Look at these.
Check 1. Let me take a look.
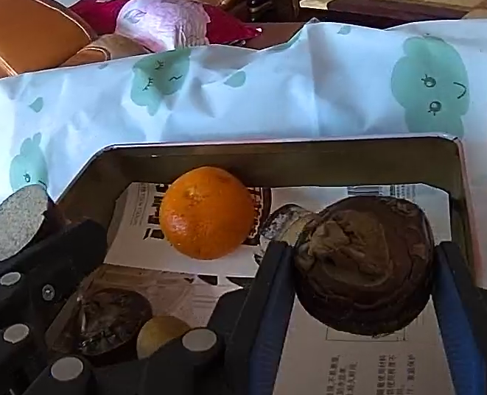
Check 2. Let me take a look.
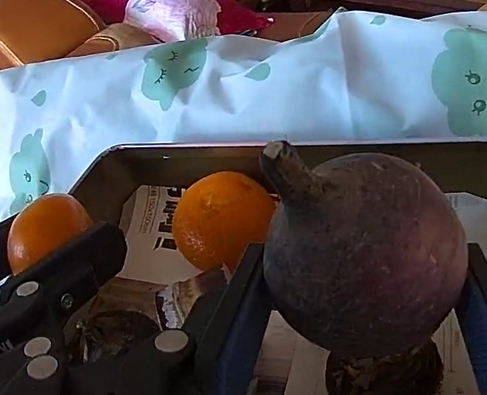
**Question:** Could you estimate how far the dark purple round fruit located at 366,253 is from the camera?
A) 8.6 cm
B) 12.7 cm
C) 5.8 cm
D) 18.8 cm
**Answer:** A)

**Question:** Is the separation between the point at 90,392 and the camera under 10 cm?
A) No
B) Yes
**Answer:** B)

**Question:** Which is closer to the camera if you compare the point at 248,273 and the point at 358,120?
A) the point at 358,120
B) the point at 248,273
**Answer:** B)

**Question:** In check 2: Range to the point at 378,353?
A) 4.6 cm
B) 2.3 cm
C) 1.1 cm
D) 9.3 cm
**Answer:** D)

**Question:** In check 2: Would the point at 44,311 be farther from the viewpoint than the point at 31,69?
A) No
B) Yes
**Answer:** A)

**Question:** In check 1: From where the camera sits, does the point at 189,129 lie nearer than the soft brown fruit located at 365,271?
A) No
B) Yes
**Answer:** A)

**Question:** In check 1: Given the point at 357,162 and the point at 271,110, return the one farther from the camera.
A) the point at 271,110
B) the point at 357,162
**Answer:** A)

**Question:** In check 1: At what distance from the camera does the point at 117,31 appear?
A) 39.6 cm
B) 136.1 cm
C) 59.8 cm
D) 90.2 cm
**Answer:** B)

